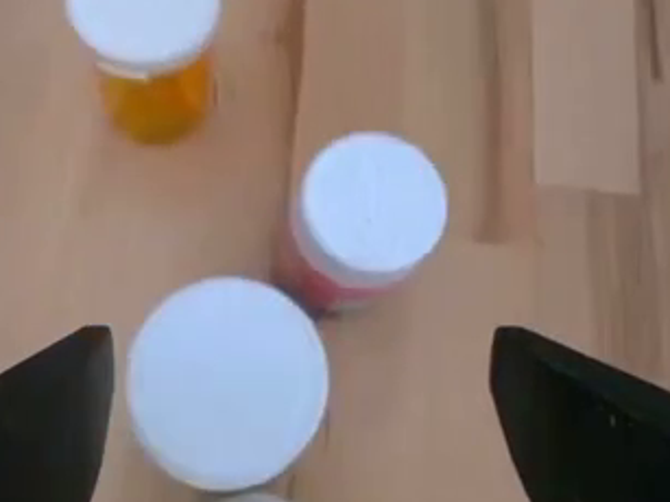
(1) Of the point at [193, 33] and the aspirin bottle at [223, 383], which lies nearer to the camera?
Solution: The closer one is the aspirin bottle at [223, 383].
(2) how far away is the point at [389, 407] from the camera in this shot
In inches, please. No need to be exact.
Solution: I'd estimate 10 in.
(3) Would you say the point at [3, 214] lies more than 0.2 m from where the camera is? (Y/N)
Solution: Y
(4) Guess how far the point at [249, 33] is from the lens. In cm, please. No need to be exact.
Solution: 28 cm.
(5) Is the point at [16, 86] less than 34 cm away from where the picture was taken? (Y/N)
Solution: Y
